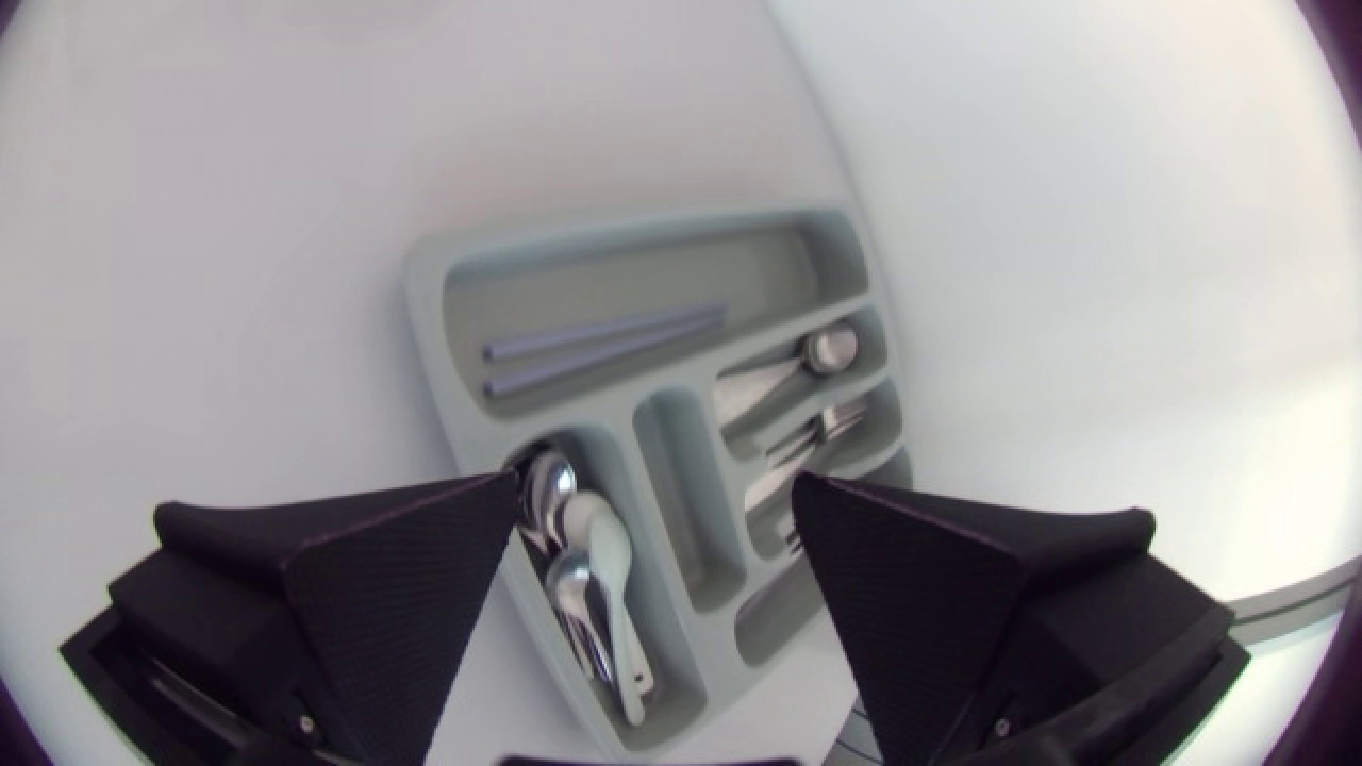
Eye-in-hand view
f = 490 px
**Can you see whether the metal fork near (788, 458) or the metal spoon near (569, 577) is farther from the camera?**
the metal fork

